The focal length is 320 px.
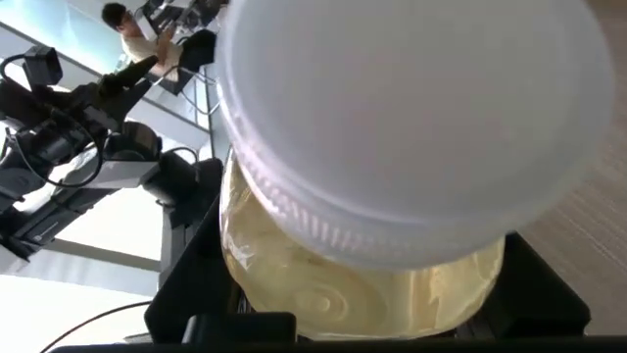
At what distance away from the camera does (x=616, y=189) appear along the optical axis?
31.0 centimetres

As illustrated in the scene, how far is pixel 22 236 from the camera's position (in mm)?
545

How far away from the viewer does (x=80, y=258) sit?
1735mm

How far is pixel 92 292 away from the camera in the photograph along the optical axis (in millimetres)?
1706

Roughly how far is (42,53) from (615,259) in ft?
2.313

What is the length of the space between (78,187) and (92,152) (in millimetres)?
61

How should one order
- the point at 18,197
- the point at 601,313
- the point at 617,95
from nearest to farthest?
1. the point at 601,313
2. the point at 617,95
3. the point at 18,197

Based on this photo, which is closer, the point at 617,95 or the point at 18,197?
the point at 617,95

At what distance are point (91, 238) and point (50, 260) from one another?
0.703ft

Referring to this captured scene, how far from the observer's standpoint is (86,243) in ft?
5.864

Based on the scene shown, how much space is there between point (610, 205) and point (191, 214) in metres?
0.604

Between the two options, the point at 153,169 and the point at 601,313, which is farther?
the point at 153,169

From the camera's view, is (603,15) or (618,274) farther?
(603,15)

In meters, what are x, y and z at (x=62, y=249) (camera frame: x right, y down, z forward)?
(-1.317, 0.391, 1.697)

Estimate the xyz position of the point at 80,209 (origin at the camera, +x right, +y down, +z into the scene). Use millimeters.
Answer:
(-395, 58, 550)

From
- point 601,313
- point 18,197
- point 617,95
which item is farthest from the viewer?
point 18,197

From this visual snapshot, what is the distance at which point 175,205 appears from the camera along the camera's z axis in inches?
24.54

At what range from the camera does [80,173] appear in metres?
0.512

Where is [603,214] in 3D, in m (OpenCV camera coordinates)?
(0.283, 0.037, 0.308)

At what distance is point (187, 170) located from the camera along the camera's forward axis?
621 millimetres

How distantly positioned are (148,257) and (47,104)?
176.3 centimetres

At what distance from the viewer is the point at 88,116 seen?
1.566ft

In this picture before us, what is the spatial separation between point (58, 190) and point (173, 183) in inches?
6.94
